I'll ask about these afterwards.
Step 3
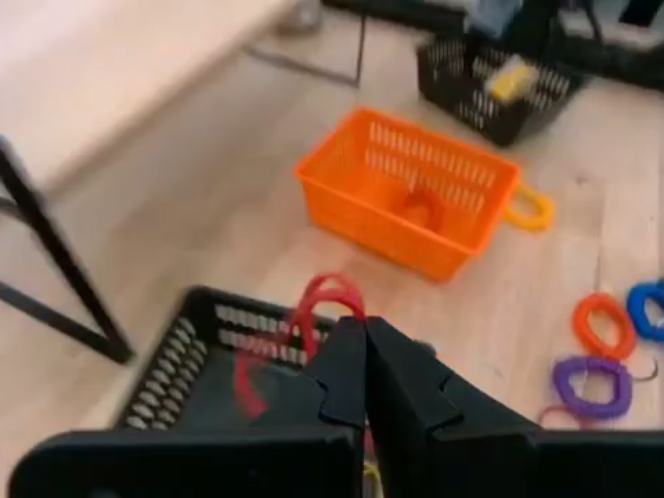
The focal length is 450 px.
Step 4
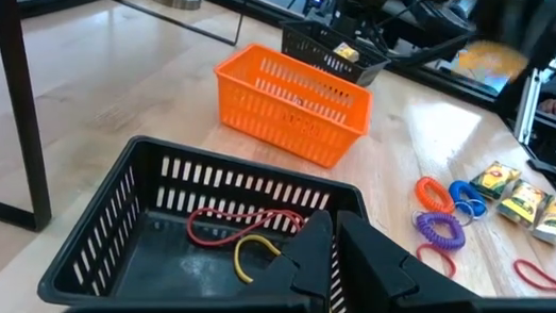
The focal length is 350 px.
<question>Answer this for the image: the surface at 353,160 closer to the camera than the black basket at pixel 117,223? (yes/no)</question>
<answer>no</answer>
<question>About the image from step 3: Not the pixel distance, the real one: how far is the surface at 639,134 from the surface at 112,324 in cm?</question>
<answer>56.9 cm</answer>
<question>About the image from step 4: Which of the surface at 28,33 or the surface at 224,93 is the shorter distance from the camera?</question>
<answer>the surface at 224,93</answer>
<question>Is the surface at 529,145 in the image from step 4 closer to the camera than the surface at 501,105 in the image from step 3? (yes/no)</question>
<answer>no</answer>
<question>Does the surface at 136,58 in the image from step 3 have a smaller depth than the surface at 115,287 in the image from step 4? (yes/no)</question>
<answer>no</answer>
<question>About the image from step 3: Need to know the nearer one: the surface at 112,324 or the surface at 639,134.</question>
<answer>the surface at 112,324</answer>
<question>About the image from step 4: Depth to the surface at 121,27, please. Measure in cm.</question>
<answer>48.1 cm</answer>
